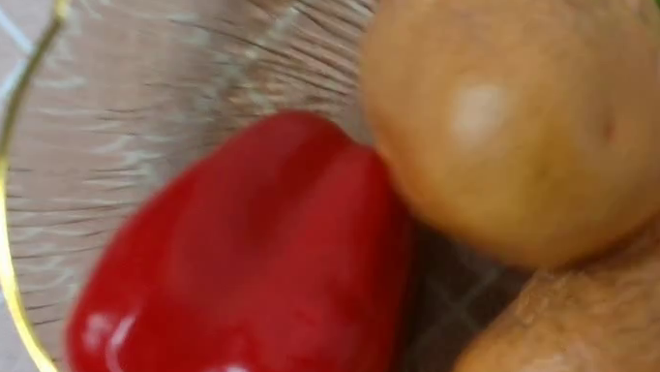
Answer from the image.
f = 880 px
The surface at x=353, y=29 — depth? 9.4 inches
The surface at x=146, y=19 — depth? 9.6 inches
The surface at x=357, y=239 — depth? 7.1 inches
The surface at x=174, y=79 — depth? 9.5 inches
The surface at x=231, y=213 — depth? 7.1 inches
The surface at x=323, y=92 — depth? 9.4 inches
